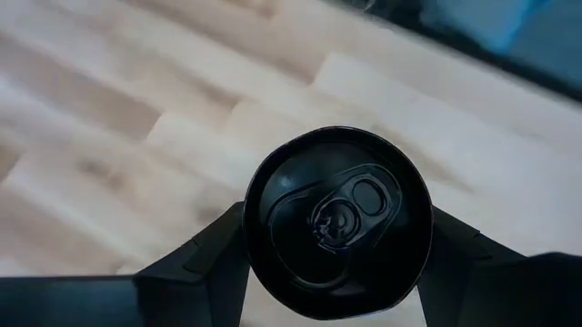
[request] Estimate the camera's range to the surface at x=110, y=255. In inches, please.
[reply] Close to 10.7 in.
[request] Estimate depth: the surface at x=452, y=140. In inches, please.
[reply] Somewhere near 11.1 in.
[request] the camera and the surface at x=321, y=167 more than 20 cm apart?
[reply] no
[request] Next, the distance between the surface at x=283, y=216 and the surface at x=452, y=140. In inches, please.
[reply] Somewhere around 10.1 in.
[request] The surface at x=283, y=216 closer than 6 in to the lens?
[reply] yes
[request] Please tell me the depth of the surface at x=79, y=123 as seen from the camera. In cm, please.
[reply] I'd say 29.6 cm.
